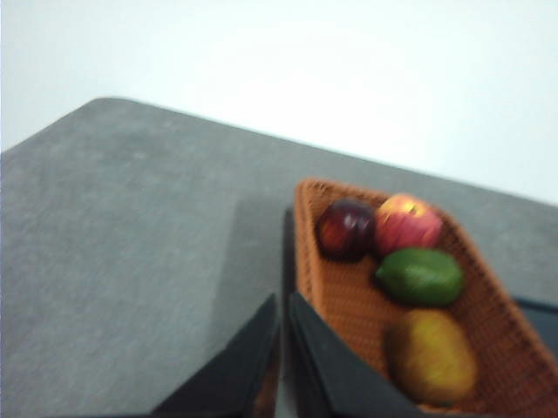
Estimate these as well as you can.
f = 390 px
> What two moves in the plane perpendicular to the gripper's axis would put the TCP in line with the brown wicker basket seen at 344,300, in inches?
2.1 in right and 5.5 in down
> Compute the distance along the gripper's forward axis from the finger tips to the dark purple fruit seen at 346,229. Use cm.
25.8 cm
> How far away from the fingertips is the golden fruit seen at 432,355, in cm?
20.0 cm
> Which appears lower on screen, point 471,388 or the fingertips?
point 471,388
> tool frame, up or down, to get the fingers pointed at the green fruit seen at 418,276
down
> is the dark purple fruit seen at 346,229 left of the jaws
nope
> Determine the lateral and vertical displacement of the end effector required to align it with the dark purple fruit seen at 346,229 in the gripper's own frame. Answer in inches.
2.4 in right and 3.4 in down
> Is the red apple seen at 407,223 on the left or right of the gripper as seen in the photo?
right
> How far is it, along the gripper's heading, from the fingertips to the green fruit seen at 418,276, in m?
0.215 m
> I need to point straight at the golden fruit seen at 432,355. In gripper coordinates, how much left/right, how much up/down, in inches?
4.0 in right and 4.8 in down
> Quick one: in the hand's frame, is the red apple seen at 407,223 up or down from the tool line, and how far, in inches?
3.3 in down
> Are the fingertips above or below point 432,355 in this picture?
above
